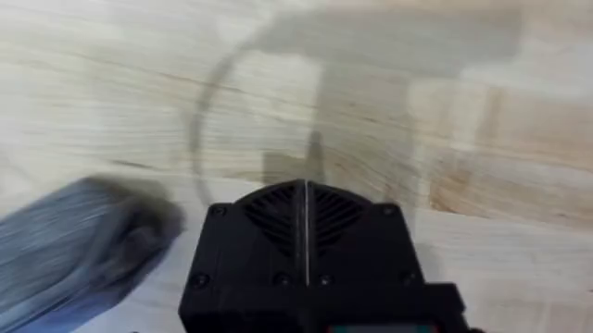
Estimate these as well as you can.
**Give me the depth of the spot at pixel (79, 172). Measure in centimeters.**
24.1 centimeters

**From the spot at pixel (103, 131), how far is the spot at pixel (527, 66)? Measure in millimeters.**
287 millimeters

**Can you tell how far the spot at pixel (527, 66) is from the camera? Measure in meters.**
0.220 meters

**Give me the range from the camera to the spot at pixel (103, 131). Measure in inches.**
9.2 inches

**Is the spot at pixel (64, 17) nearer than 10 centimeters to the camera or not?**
no

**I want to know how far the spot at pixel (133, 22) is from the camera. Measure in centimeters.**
21.4 centimeters

